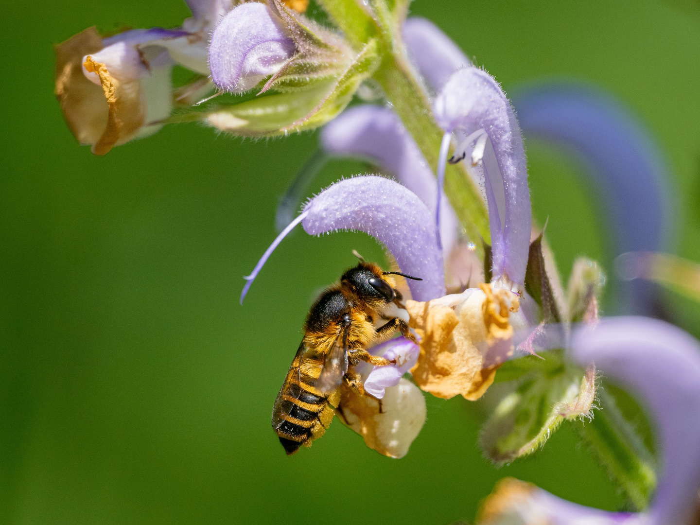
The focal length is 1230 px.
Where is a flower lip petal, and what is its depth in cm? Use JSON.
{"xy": [507, 168], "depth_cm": 7.9}
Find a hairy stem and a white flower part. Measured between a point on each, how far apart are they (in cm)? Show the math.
Hairy stem: pixel (429, 143), depth ≈ 8.5 cm
White flower part: pixel (388, 418), depth ≈ 8.1 cm
Difference in the image plane ≈ 1.9 cm
Depth difference = 8.5 − 8.1 = 0.4 cm
Distance = √(difference in the image plane² + depth difference²) = √(1.9² + 0.4²) = 1.9 cm
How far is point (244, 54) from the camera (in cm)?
7.8
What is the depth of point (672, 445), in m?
0.077
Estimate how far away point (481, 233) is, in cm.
8.5
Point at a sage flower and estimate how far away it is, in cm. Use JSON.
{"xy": [432, 329], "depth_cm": 7.5}
